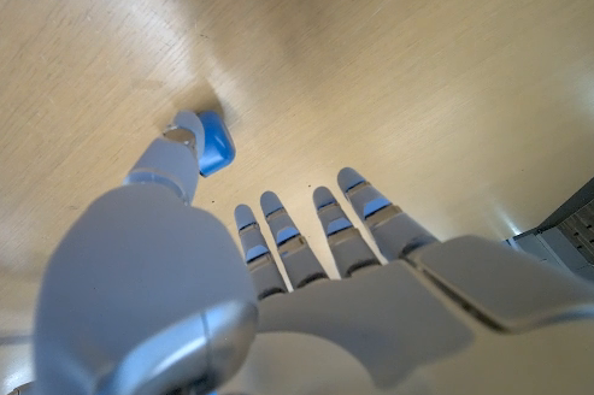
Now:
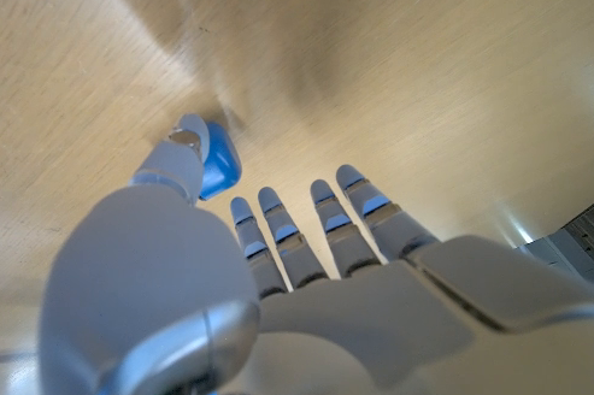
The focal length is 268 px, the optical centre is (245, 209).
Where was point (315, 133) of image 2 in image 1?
[298, 122]
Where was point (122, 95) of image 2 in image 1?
[138, 88]
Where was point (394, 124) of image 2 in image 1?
[367, 116]
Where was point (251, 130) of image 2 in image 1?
[243, 119]
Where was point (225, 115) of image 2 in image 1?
[221, 105]
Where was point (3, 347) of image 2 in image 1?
[16, 327]
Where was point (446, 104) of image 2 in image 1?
[411, 98]
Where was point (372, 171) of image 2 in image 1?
[352, 159]
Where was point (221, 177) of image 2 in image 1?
[218, 157]
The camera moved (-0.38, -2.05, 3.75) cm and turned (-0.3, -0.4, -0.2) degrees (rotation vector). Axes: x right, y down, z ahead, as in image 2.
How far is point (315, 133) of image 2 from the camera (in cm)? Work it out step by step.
Match in image 1: (298, 122)
Lens distortion: small, but non-square pixels can throw off triangulation
Estimated depth: about 22.0 cm
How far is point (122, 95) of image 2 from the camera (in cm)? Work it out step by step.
Match in image 1: (138, 88)
Lens distortion: small, but non-square pixels can throw off triangulation
Estimated depth: about 15.5 cm
